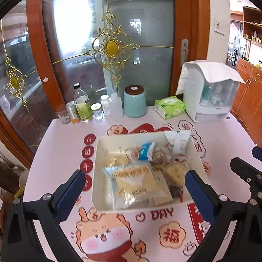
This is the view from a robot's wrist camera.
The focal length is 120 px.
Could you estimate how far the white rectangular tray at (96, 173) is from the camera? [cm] 33.2 cm
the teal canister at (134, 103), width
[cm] 10.4 cm
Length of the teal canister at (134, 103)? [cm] 16.1 cm
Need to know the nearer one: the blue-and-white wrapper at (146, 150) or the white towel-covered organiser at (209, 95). the blue-and-white wrapper
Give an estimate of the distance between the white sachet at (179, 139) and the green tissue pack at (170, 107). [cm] 22.7 cm
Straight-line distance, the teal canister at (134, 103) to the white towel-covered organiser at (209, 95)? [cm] 34.7 cm
